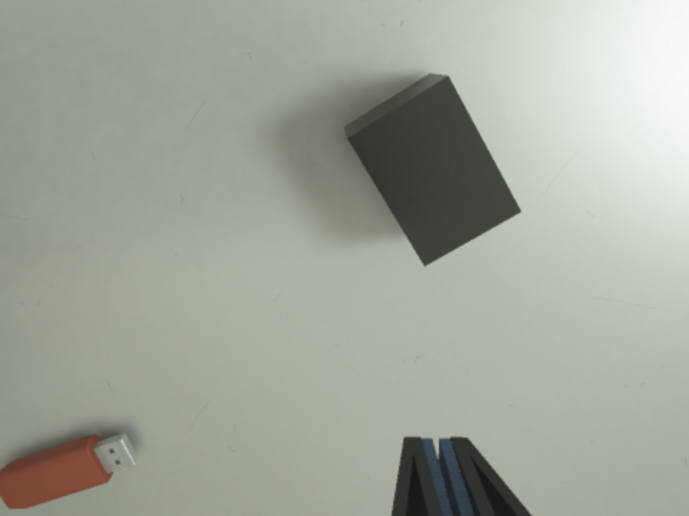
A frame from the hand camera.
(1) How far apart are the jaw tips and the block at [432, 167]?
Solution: About 8.9 cm
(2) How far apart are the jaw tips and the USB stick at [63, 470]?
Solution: About 17.4 cm
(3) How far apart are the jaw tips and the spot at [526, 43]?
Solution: About 13.9 cm
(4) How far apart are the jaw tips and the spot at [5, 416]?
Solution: About 19.1 cm
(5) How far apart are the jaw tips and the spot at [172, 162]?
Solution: About 13.6 cm
